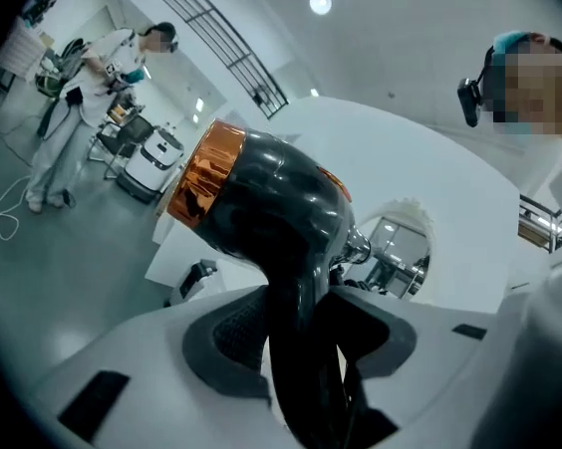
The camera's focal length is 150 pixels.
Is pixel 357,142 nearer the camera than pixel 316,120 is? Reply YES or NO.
YES
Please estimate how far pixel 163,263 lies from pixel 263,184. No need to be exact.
51 inches
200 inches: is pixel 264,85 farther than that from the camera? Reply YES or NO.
NO
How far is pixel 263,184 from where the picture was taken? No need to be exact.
3 inches
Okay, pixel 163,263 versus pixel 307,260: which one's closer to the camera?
pixel 307,260
